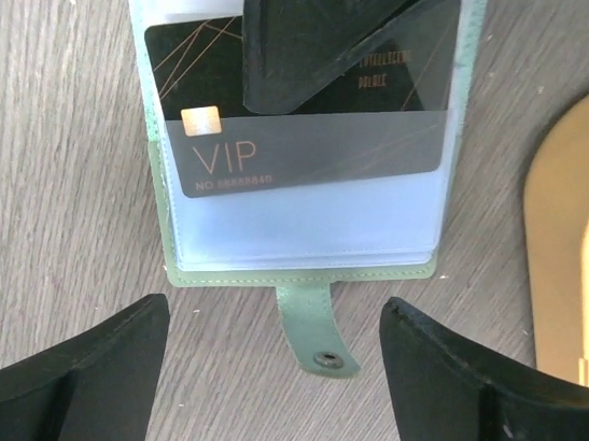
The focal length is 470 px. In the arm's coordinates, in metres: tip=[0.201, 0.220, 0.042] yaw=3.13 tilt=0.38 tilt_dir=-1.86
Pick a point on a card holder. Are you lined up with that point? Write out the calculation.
Card holder: pixel (303, 272)
Where the gripper would land: (263, 266)
Gap right in the image: about 0.015 m
Gap up in the image: about -0.005 m
Image right, in the arm's axes = (cos(yaw), sin(yaw)) = (cos(3.13), sin(3.13)) = (-1.000, 0.012)
Image up, in the arm's axes = (-sin(yaw), cos(yaw)) = (-0.012, -1.000)
Move = gap right * image right + gap up * image up = 0.015 * (-1.000, 0.012) + (-0.005) * (-0.012, -1.000) = (-0.015, 0.005) m
New position = tip + move = (0.201, 0.220) + (-0.015, 0.005) = (0.186, 0.225) m
Distance to move = sqrt((-0.015)^2 + 0.005^2) = 0.016 m
Lined up (within 0.02 m)? 0.016 < 0.02, so yes
